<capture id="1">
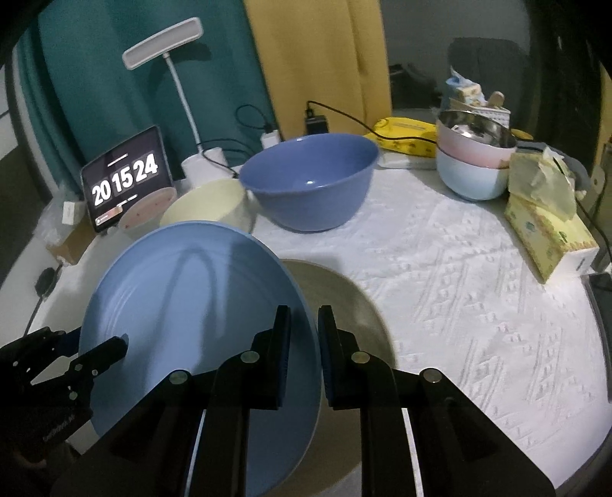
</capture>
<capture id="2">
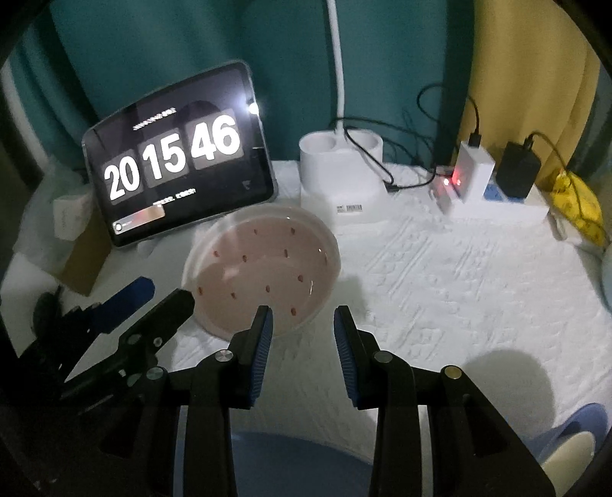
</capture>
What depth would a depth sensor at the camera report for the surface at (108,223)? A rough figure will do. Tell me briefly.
The camera is 24 centimeters from the surface at (108,223).
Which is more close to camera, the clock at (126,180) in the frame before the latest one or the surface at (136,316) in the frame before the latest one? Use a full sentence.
It's the surface at (136,316) in the frame before the latest one.
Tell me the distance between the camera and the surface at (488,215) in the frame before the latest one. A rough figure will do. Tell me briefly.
23 centimeters, roughly.
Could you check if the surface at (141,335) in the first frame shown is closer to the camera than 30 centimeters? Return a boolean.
True
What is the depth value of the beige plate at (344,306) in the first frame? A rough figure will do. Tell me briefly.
Close to 17 centimeters.
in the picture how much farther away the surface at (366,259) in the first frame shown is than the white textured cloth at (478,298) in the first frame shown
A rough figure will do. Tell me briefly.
My estimate is 7 centimeters.
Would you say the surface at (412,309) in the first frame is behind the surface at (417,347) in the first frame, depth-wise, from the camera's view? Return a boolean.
True
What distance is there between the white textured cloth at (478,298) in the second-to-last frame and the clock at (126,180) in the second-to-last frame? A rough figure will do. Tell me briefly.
I get 63 centimeters.
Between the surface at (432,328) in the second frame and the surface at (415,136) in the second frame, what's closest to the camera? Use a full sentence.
The surface at (432,328) in the second frame is in front.
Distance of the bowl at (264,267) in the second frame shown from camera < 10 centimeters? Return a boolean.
False
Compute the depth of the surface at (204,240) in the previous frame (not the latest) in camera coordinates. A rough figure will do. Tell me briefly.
About 16 centimeters.
